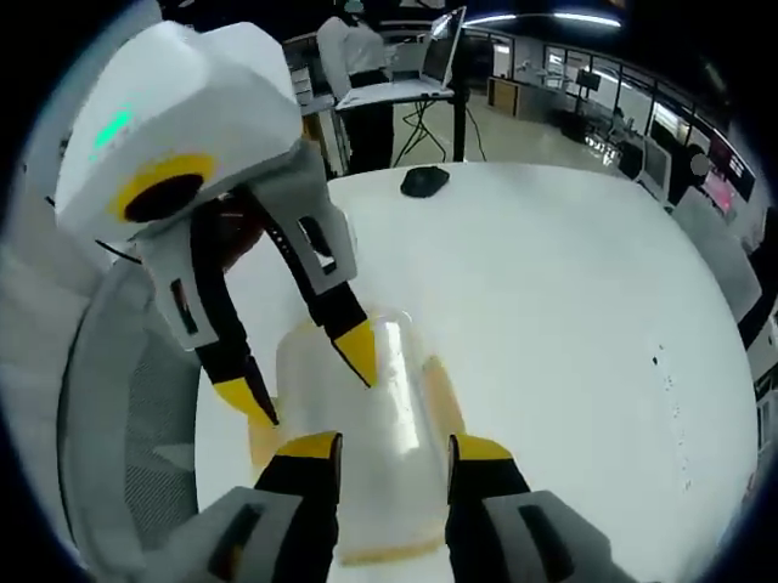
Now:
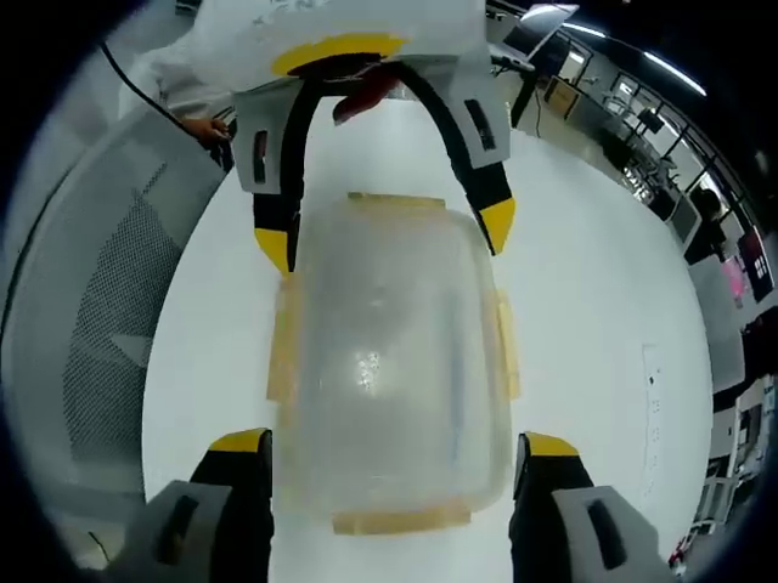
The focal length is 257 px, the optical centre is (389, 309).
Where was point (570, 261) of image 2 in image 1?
[532, 285]
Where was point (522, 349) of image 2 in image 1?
[492, 391]
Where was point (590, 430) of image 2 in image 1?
[588, 438]
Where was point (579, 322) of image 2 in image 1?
[552, 342]
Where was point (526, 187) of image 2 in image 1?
[475, 226]
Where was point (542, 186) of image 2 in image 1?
[491, 217]
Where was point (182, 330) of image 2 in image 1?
[217, 438]
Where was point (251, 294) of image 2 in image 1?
hidden
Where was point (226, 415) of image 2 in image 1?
hidden
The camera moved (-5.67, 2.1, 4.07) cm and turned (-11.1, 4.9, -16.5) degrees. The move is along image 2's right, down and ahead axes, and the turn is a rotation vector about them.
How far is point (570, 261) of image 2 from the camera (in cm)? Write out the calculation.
Same point in image 1: (532, 285)
Lens distortion: too large to triangulate
Depth ≈ 25.1 cm
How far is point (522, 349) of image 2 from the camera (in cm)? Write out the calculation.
Same point in image 1: (492, 391)
Lens distortion: too large to triangulate
Depth ≈ 20.0 cm
